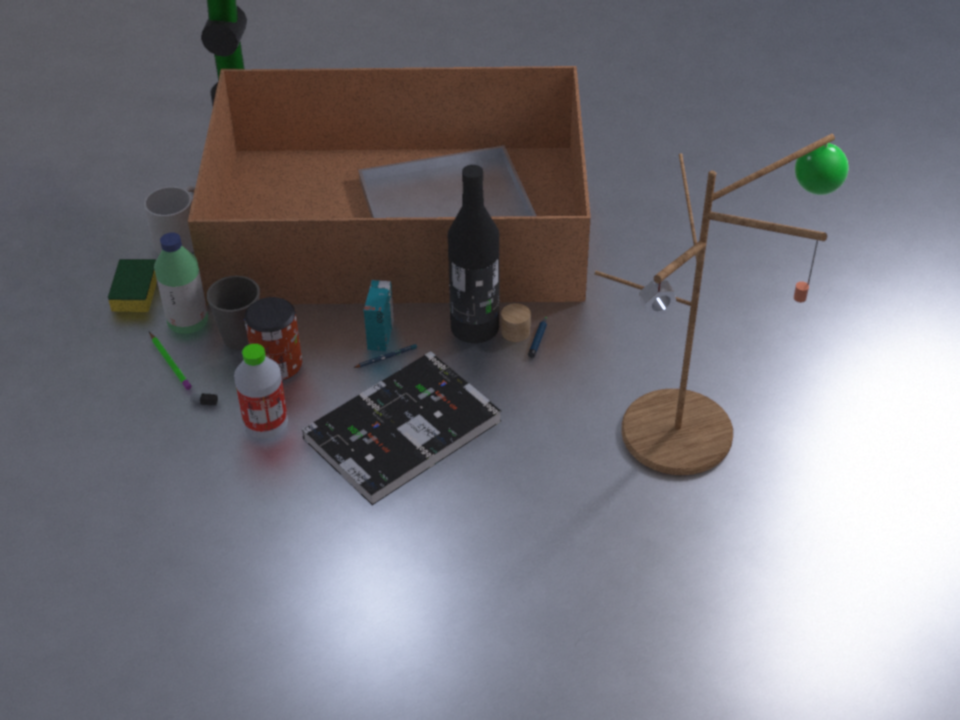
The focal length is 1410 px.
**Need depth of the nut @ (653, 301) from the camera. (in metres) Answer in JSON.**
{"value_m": 1.70}

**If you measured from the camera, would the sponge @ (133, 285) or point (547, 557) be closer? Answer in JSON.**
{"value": "point (547, 557)"}

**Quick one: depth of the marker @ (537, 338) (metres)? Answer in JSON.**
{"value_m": 2.15}

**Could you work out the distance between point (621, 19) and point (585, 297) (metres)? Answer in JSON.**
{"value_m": 0.83}

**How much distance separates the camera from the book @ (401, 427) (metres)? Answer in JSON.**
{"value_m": 2.01}

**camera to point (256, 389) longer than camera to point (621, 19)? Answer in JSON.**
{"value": false}

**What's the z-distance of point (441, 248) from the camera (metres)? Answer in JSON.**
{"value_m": 2.14}

